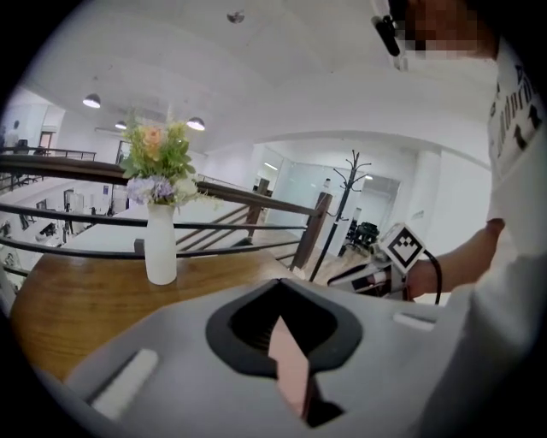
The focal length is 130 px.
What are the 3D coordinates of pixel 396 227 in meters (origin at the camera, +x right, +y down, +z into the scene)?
(0.217, 0.019, 0.184)

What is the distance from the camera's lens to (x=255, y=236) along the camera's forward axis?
118.73 inches

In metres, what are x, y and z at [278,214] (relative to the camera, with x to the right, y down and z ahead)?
(0.059, -0.108, 4.385)

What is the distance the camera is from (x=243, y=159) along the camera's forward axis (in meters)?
3.547

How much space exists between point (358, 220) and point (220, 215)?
5877 mm

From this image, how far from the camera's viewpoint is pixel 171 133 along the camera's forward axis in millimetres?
180

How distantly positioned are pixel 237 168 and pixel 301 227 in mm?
3200

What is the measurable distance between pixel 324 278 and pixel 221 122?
5747 mm

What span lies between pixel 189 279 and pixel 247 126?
3.772 meters

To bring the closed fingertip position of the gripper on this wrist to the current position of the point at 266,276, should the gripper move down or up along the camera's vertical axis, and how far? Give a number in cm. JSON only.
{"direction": "down", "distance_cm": 19.2}

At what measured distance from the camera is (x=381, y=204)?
4771 mm

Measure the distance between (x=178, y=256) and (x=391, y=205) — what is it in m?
6.735

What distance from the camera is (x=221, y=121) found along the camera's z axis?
3853mm

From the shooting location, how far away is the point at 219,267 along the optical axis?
18.30 inches

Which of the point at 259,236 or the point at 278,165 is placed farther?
the point at 278,165

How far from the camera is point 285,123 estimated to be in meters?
2.119

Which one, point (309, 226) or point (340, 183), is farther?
point (340, 183)

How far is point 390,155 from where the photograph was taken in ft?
7.612

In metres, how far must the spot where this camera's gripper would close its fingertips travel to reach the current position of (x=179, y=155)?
0.302

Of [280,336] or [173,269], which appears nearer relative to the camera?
[280,336]

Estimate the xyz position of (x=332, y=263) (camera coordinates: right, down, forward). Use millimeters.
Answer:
(1310, 1081, 2755)

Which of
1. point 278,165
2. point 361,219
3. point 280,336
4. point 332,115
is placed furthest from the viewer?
point 361,219

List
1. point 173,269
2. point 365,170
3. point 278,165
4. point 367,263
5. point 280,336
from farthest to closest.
point 278,165
point 365,170
point 173,269
point 280,336
point 367,263

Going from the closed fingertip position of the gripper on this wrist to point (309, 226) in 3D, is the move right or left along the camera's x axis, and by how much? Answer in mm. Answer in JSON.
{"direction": "right", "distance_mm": 417}

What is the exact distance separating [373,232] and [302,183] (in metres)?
3.718

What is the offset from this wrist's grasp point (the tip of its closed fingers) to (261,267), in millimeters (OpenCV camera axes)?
(-74, 175, 452)

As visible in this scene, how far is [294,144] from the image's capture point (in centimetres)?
372.9
